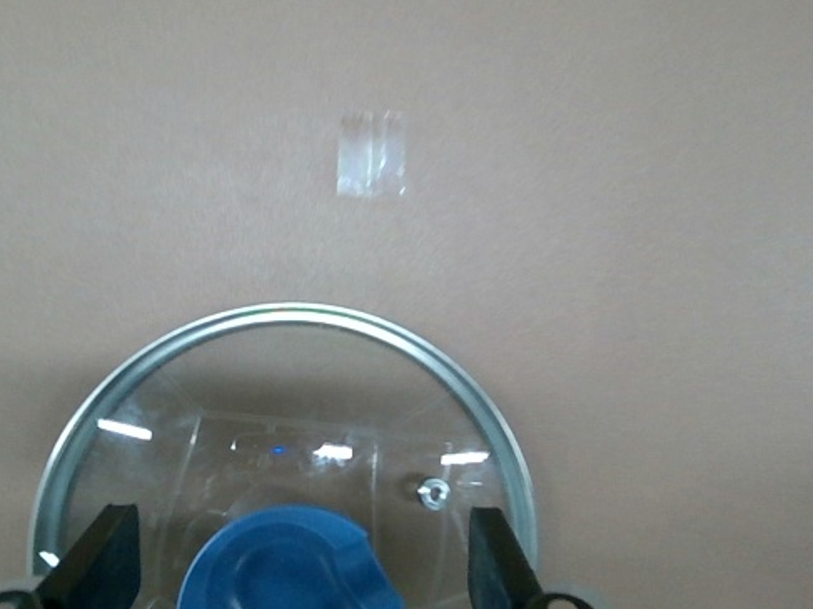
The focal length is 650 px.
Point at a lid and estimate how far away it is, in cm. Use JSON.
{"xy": [261, 407], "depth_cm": 22.5}
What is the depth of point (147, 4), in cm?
22.7
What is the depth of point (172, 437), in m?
0.22
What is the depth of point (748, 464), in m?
0.24
